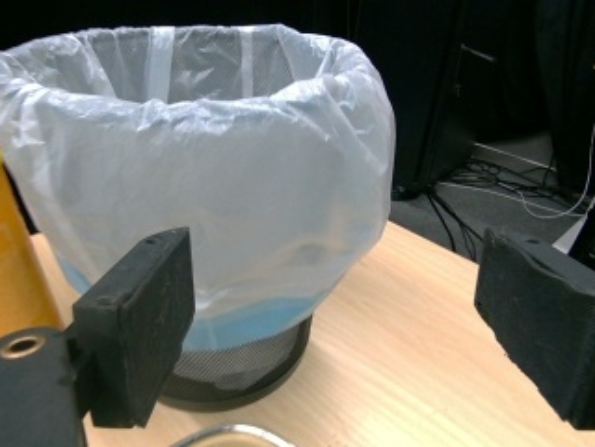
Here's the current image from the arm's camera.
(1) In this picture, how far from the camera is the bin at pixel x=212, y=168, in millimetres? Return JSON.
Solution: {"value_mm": 184}
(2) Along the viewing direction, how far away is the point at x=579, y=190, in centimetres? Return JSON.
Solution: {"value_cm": 196.7}
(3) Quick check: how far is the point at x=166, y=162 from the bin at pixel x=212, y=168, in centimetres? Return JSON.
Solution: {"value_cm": 2.0}
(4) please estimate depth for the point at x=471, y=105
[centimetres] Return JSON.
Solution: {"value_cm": 187.3}
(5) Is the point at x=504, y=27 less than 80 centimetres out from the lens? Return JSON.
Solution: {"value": false}
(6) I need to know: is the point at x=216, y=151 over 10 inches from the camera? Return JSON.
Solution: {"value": false}
